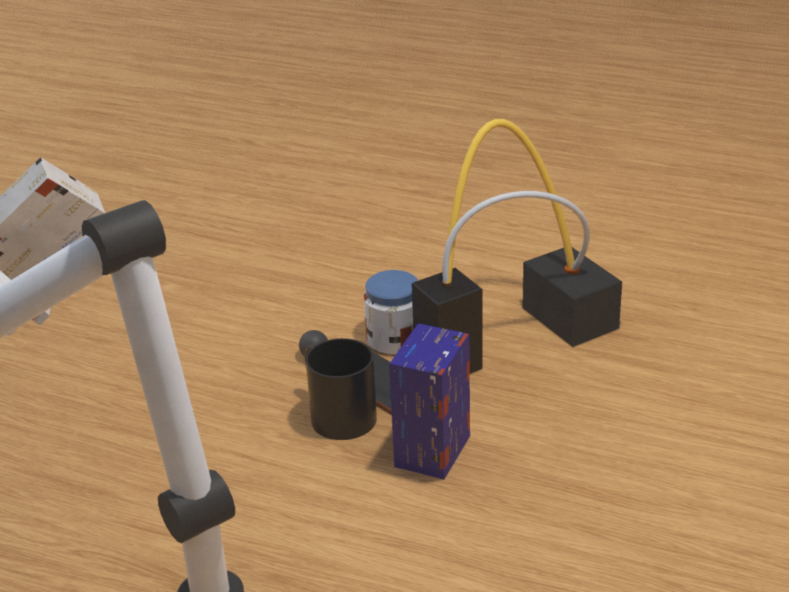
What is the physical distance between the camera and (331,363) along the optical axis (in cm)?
174.9

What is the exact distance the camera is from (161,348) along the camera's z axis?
4.252 feet

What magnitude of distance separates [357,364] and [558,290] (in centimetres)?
31.6

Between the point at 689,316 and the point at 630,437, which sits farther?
the point at 689,316

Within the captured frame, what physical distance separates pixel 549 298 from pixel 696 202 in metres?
0.465

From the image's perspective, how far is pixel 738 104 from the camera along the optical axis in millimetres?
2529

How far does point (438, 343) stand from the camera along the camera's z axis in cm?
160.8

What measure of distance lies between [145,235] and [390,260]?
34.22 inches

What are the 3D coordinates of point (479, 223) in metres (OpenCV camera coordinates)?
(0.141, -0.121, 2.181)

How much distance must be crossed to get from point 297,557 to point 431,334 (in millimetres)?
316

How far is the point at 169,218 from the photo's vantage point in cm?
223.4

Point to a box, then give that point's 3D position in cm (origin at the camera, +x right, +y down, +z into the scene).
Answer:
[430,400], at (4.3, 12.6, 158.1)

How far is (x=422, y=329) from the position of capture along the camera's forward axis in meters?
1.635

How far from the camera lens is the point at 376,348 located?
187.0 cm

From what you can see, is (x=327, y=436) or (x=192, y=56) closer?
(x=327, y=436)

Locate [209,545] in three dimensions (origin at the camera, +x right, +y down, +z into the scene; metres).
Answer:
(-0.195, 0.263, 1.388)

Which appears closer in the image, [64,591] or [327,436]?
[64,591]

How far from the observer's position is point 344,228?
7.161 ft
